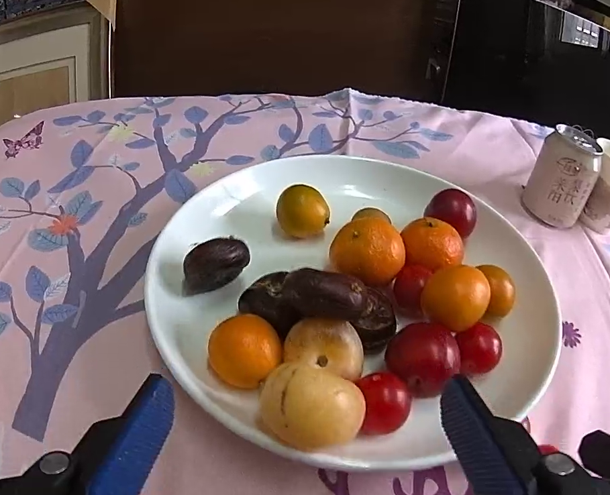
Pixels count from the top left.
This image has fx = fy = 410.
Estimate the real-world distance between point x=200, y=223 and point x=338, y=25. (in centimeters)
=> That's roughly 86.7 centimeters.
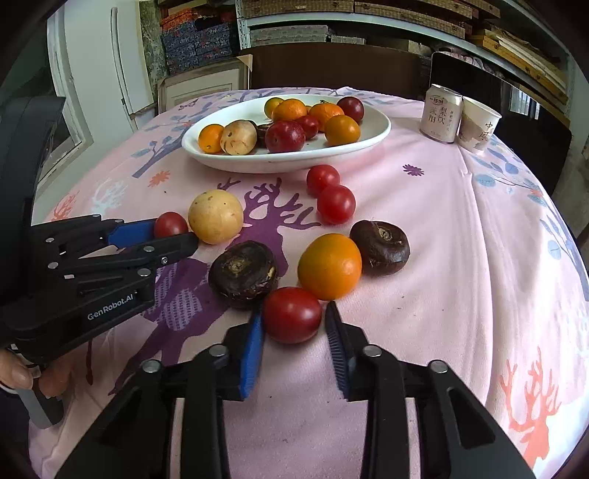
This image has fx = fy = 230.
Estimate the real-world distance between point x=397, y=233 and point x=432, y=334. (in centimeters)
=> That's roughly 6.8 centimeters.
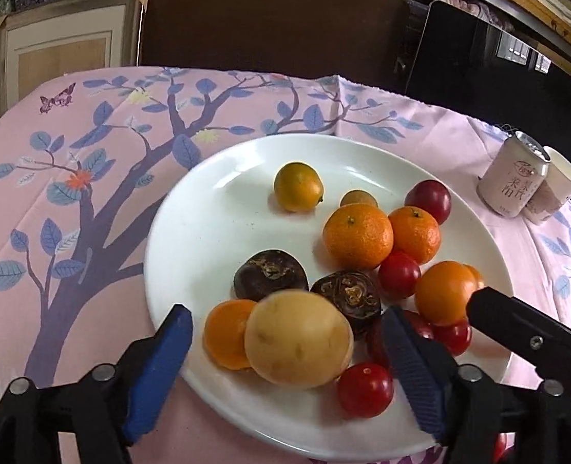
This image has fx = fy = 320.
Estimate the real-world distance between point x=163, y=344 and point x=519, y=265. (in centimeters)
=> That's roughly 32.8 centimeters.
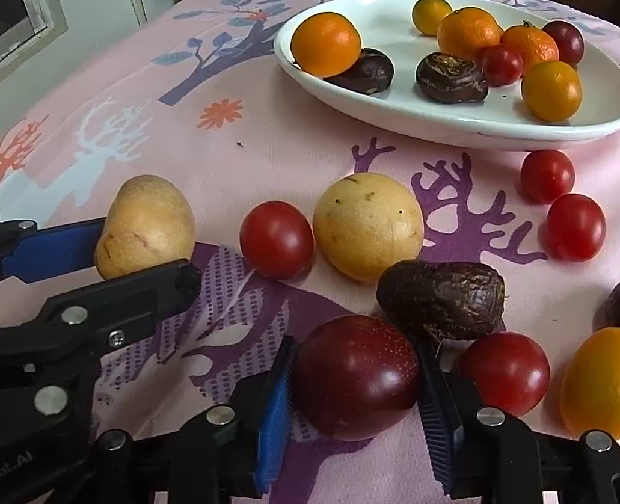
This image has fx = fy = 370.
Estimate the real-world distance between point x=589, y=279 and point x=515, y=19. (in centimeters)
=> That's roughly 26.7 centimeters.
